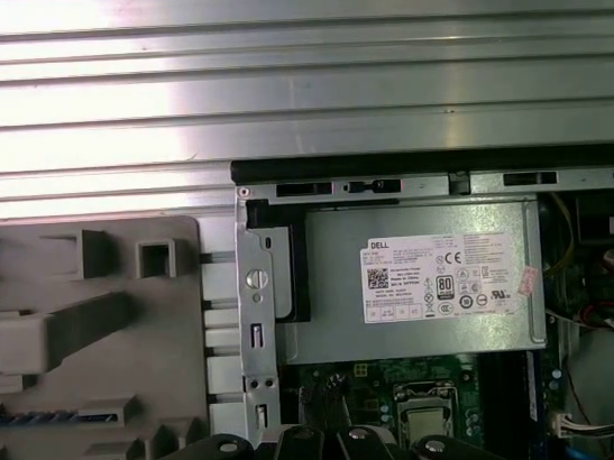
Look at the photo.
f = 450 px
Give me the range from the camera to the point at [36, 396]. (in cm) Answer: 35.9 cm.
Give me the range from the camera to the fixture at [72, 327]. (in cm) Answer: 26.6 cm.
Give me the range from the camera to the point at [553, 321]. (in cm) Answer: 37.0 cm.
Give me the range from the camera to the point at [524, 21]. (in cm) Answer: 39.8 cm.
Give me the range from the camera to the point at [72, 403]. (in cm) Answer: 36.1 cm.
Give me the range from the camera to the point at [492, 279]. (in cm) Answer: 22.7 cm.
